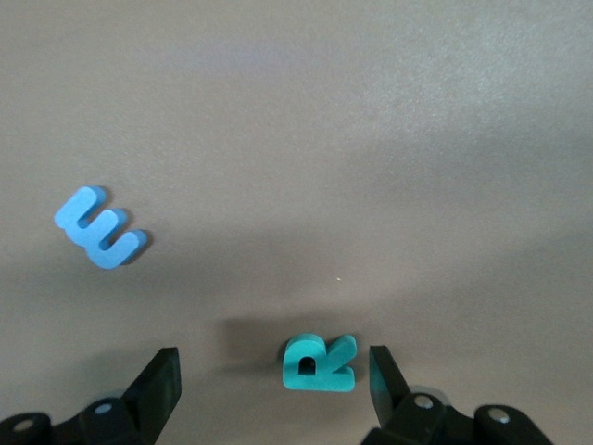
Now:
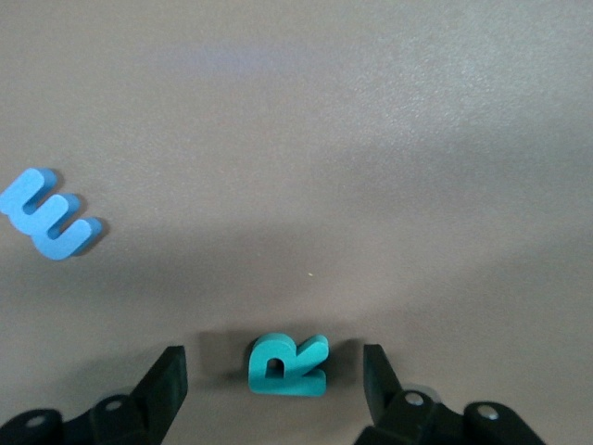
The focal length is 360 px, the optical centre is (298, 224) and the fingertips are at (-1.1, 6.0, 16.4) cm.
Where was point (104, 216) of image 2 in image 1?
[148, 228]
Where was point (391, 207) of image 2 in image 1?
[401, 203]
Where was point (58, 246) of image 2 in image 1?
[109, 256]
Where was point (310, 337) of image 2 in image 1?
[339, 337]
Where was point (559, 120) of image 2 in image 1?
[560, 117]
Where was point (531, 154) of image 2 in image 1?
[534, 150]
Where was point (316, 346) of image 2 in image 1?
[344, 345]
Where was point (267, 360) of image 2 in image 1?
[300, 358]
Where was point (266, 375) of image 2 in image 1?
[299, 372]
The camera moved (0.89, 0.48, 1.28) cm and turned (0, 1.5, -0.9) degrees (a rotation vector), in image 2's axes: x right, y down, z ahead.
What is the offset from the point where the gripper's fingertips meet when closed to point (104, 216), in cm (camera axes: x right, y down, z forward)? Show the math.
Match in image 1: (148, 228)
Lens distortion: small
Corrected for the turn = (148, 228) rotated by (0, -1.5, 0.9) degrees = (137, 226)
Shift in x = 137 - 104 = 33 px
Pixels from centre = 137 - 298 = -161 px
Depth = (focal length * move right - pixels from centre * move ahead) / shift = (360 * 0.89 - (-161) * 1.28) / 33 = (320.4 - (-206.08)) / 33 = 526.48 / 33 = 16.0 cm
Right of the camera = (x - centre x) * depth / focal length = (104 - 298) * 16.0 / 360 = -8.6 cm
Down from the camera = (y - centre y) * depth / focal length = (216 - 224) * 16.0 / 360 = -0.4 cm
From the fingertips = (right, down, depth) - fingertips = (-8.6, -0.4, 16.0) - (-1.1, 6.0, 16.4) = (-7.5, -6.4, -0.4) cm
Would the fingertips close on that exact spot? no
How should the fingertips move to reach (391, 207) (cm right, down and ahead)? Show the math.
Match in image 1: (401, 203)
Lens distortion: small
Corrected for the turn = (401, 203) rotated by (0, -1.5, 0.9) degrees = (391, 205)
Shift in y = 205 - 207 = -2 px, too small to triangulate
Depth by eye ~ 15.2 cm
Right of the camera = (x - centre x) * depth / focal length = (391 - 298) * 15.2 / 360 = 3.9 cm
Down from the camera = (y - centre y) * depth / focal length = (207 - 224) * 15.2 / 360 = -0.7 cm
From the fingertips = (right, down, depth) - fingertips = (3.9, -0.7, 15.2) - (-1.1, 6.0, 16.4) = (5.0, -6.7, -1.2) cm
Would the fingertips close on that exact spot? no
